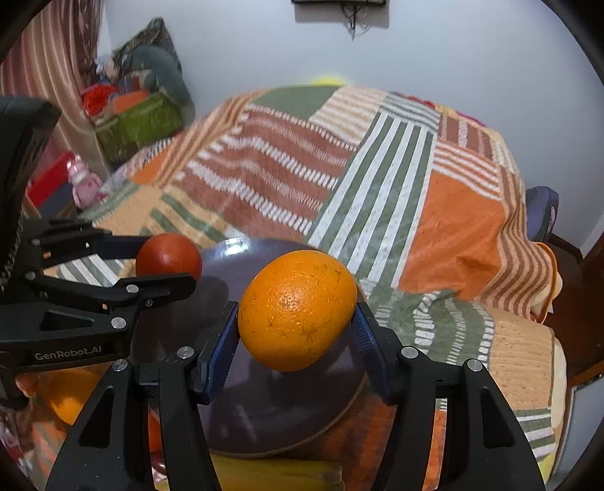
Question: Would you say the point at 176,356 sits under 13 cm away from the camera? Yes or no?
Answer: Yes.

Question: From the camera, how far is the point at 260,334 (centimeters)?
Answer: 9

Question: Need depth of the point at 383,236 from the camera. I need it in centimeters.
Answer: 23

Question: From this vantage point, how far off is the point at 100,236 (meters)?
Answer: 0.12

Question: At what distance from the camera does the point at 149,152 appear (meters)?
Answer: 0.69

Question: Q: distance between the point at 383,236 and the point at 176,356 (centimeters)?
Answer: 22

